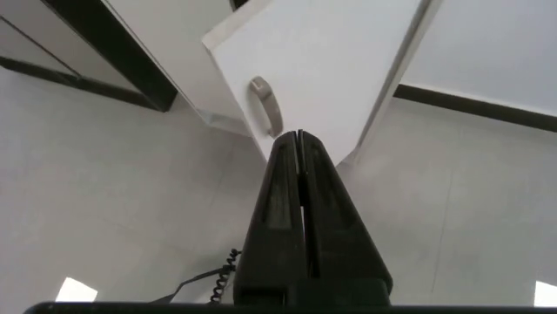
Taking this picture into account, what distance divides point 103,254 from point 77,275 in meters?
0.127

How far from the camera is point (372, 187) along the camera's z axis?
0.963 metres

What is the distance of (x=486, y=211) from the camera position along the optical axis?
0.881 metres

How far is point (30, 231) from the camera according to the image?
1133 millimetres

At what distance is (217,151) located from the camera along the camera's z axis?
106.8 centimetres

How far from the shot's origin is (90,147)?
1168mm

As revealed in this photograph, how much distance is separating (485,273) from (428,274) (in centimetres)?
16.1

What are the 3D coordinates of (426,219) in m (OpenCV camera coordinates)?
(0.490, 0.209, 0.909)

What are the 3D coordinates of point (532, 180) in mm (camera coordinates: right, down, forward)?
(812, 81, 877)

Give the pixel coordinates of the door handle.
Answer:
(272, 108)

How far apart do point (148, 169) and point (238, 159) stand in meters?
0.365

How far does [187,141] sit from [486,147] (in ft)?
3.457

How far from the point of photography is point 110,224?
1078 millimetres

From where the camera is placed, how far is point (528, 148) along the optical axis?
89.8 centimetres

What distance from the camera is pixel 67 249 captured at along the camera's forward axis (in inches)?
42.83
